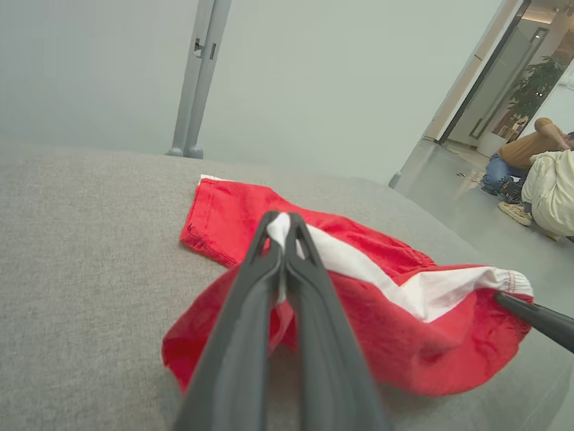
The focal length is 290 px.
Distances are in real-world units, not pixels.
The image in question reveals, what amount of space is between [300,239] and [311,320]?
0.030 m

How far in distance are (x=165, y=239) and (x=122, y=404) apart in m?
0.135

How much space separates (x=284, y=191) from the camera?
44.5 cm

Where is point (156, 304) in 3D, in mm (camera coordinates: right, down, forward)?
(-94, 65, 210)

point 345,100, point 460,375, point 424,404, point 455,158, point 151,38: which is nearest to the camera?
point 460,375

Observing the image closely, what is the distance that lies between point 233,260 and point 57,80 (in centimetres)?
54.5

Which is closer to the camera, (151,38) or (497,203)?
(151,38)

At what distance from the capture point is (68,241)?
0.221 m

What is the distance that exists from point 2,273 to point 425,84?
119.9cm

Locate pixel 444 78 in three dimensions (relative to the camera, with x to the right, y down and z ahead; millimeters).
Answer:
(573, -499, 1070)

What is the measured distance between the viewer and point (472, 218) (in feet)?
6.597

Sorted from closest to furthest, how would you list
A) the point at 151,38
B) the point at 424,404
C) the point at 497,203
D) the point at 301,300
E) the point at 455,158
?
the point at 301,300 < the point at 424,404 < the point at 151,38 < the point at 497,203 < the point at 455,158

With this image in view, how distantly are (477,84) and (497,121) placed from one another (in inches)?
23.10

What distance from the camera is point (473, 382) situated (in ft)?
0.729

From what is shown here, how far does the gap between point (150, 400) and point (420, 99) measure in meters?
1.190

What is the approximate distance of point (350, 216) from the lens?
46.0cm

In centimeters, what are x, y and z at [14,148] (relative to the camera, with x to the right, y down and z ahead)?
(-29.6, -7.3, 29.3)

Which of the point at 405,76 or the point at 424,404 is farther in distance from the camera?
the point at 405,76

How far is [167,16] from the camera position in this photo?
540 mm

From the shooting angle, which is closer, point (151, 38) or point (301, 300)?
point (301, 300)

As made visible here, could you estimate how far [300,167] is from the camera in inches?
38.73

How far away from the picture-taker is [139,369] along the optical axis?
0.174m

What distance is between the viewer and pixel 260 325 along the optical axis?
6.5cm
